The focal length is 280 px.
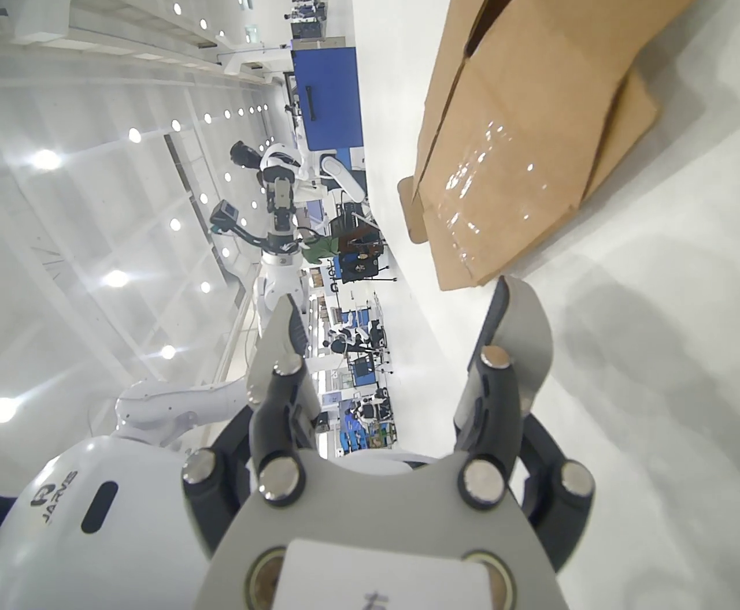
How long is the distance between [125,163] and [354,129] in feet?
17.303

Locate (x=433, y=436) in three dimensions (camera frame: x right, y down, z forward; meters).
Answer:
(0.538, 1.484, 2.833)

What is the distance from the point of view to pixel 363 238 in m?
3.790

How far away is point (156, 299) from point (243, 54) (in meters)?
5.327

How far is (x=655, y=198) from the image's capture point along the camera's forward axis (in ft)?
0.271

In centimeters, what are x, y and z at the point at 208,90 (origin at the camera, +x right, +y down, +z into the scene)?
(-372.3, -431.1, 560.1)

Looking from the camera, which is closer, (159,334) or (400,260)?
(400,260)

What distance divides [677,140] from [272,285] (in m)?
0.562

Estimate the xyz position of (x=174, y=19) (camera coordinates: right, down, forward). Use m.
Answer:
(-3.464, -4.520, 4.074)

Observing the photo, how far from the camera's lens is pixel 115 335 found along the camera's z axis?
13.860 feet

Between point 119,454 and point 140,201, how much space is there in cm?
595.9

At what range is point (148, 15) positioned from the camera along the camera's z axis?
3644 mm

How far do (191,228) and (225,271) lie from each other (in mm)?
1289

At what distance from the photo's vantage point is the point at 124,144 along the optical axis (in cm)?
425.1

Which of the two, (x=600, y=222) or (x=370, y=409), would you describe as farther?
(x=370, y=409)

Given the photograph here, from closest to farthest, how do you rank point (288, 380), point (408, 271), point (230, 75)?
point (288, 380), point (408, 271), point (230, 75)

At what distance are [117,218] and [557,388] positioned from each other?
6110 mm

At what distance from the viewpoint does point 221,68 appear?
5.586 meters

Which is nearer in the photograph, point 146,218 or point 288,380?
point 288,380

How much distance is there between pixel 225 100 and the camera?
19.754 feet

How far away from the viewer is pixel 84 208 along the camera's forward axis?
3675mm

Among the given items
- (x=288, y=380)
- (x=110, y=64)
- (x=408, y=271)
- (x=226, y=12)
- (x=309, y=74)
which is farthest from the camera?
(x=226, y=12)

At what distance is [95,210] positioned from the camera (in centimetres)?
384.2
